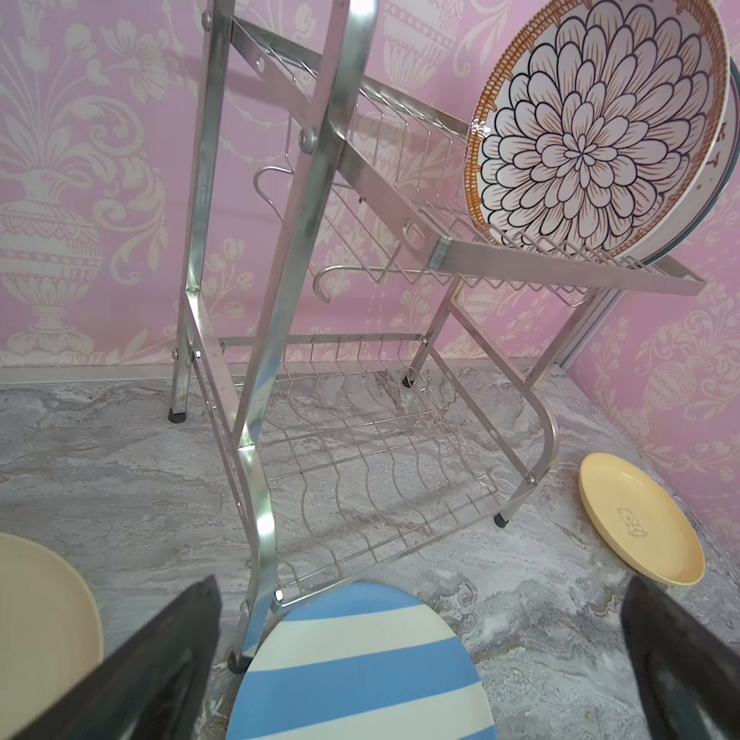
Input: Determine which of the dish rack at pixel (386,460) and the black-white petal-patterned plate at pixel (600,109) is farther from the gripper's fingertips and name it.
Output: The dish rack
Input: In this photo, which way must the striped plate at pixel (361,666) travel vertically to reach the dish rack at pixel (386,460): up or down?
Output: Up
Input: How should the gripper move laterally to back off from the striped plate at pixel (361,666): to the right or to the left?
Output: Right
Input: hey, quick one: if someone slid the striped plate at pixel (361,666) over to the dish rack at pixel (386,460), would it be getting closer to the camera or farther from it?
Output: Farther
